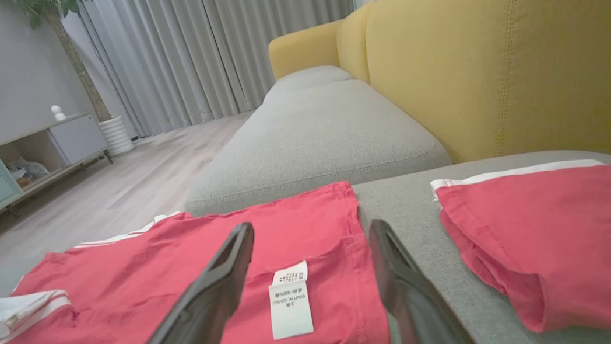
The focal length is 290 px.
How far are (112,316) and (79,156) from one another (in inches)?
110.44

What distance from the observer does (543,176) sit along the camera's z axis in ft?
0.74

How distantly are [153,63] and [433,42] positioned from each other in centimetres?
362.7

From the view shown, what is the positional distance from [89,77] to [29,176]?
1254 millimetres

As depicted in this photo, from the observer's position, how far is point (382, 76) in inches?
46.80

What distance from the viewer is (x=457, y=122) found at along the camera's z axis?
0.58m

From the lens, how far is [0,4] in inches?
94.17

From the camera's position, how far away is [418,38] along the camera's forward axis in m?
0.75

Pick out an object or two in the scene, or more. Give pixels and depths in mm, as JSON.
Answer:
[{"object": "label", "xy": [290, 301], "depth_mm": 183}]

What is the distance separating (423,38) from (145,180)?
191.2 cm

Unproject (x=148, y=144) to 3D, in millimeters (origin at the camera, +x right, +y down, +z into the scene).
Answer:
(-1737, -298, 3228)

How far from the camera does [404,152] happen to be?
0.54 meters

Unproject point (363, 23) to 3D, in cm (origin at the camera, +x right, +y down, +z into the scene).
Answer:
(28.0, -71.3, 146.9)

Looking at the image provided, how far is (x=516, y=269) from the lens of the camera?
0.15m

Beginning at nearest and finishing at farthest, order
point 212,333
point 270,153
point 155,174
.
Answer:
point 212,333 → point 270,153 → point 155,174

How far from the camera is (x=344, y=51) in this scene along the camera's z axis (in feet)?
6.87

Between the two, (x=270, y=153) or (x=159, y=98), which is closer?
(x=270, y=153)

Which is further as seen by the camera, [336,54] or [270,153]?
[336,54]
